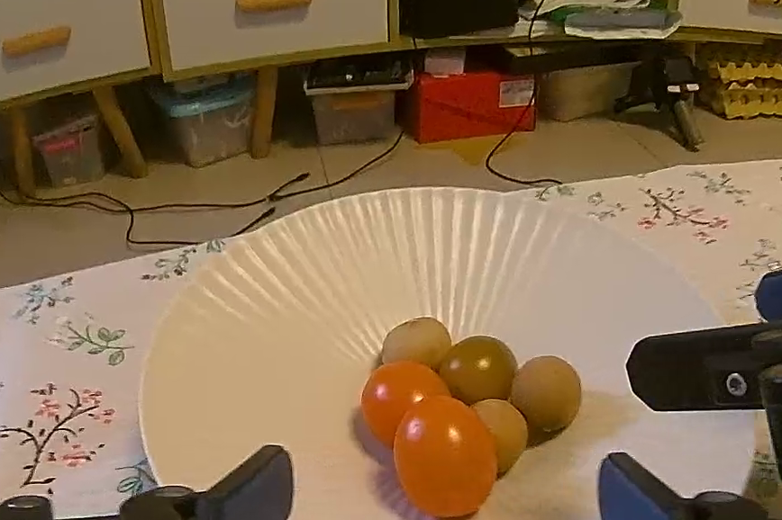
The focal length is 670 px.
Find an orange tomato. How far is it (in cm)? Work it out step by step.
Pixel: (443, 441)
Opposite edges: (436, 396), (454, 518)
Size in pixels = √((454 - 436)² + (518 - 396)²) = 123 px
Physical size ≈ 3.8 cm
Depth = focal length × physical size / size in pixels = 670 × 3.8 / 123 = 20.7 cm
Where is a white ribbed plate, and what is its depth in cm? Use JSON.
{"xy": [263, 352], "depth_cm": 24.8}
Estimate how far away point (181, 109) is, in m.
1.044
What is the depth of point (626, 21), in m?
1.079
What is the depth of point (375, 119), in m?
1.158
